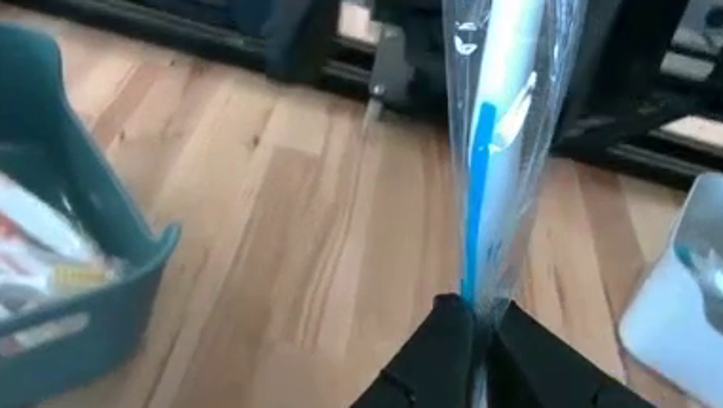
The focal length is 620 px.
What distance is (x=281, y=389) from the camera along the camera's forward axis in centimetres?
31.7

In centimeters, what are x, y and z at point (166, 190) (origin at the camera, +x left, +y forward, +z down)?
(12.4, 40.8, -0.8)

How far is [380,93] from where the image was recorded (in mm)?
515

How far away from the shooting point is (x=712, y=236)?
16.73 inches

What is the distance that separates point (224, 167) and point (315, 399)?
18.6 cm

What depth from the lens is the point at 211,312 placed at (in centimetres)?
34.4

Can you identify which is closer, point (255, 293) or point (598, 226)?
point (255, 293)

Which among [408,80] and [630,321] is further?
[408,80]

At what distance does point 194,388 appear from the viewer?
308 millimetres

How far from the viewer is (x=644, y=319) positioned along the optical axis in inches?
14.61

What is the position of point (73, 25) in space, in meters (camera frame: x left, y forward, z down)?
(0.229, 0.520, -0.142)

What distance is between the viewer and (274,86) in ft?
1.72

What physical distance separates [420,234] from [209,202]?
0.14 meters

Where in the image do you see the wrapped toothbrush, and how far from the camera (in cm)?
[498,112], 8.6 cm

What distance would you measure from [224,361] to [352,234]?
0.419 ft

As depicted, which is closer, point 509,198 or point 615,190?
point 509,198

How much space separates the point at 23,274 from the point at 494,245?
0.25 meters

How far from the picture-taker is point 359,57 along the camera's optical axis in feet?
1.86
